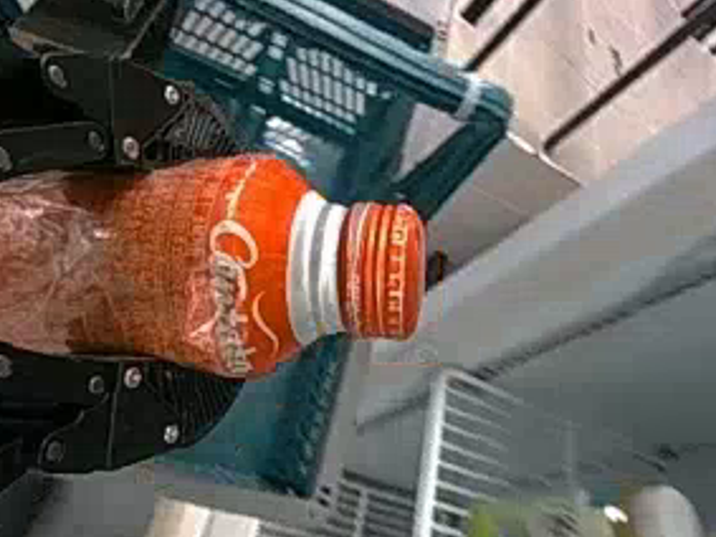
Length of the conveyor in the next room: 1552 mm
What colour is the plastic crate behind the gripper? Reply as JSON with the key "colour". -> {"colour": "teal"}
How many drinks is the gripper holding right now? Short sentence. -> The gripper is holding one drink.
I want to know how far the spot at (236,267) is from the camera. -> About 14 centimeters.
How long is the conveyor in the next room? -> 1552 mm
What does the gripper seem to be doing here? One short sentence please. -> It seems to be moving a bottle it's holding, either into or out of a basket or rack.
